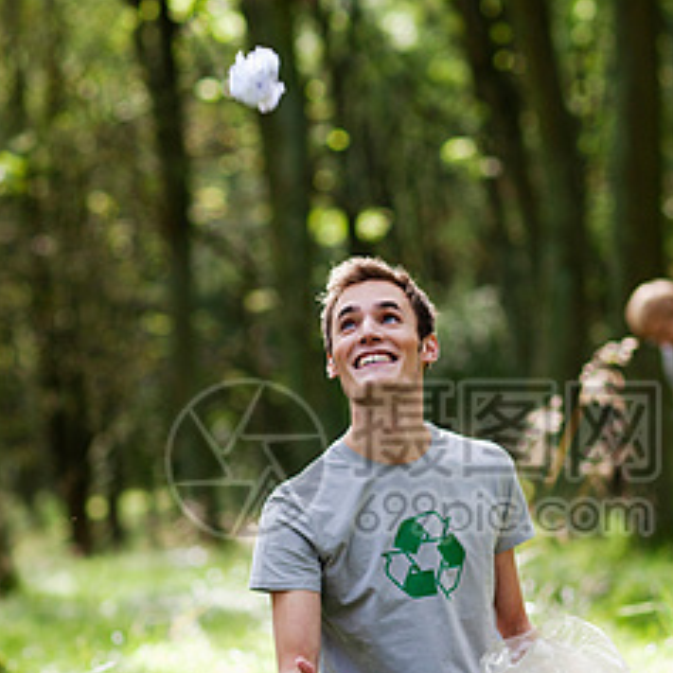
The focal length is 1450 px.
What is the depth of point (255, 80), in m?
3.891
